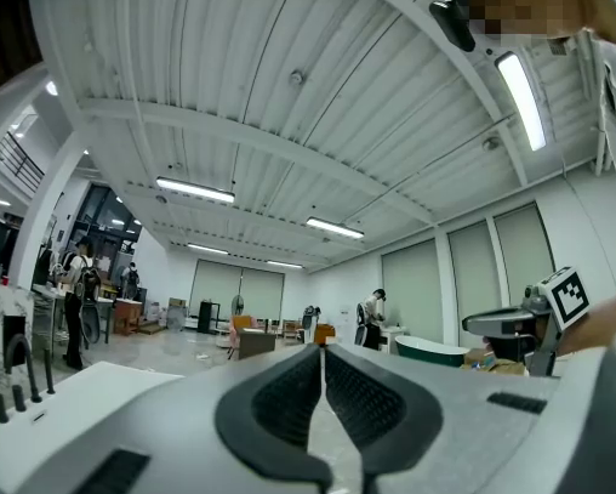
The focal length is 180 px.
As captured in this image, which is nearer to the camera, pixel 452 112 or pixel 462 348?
pixel 452 112

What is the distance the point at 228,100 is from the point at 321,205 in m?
2.335

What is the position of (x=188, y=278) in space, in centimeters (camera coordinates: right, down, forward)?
(-408.4, 103.0, 563.8)

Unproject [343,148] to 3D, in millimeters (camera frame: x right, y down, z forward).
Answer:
(436, -1247, 2143)

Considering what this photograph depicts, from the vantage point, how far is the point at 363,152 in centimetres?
216.1

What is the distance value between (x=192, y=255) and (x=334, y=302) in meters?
5.114

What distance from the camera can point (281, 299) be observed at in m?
6.983

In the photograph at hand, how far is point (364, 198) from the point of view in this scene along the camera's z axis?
3.121 m

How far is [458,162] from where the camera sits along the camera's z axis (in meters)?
1.991

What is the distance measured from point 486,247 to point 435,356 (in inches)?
87.41

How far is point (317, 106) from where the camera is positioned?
1.615m

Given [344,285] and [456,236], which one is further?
[344,285]

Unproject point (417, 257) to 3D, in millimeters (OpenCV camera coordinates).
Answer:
(2618, 241, 3931)

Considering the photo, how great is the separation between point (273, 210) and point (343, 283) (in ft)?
11.097

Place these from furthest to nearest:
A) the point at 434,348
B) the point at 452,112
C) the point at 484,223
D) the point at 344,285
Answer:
the point at 344,285 → the point at 484,223 → the point at 434,348 → the point at 452,112

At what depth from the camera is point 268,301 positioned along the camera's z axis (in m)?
6.826

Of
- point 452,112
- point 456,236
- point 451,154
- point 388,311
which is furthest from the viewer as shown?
point 388,311

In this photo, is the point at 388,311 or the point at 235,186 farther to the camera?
the point at 388,311

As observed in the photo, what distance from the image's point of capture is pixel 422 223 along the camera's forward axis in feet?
11.977

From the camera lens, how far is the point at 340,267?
607.3cm

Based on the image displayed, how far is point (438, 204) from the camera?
10.043ft

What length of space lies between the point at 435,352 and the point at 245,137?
3881mm

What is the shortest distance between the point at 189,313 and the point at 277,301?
128.10 inches
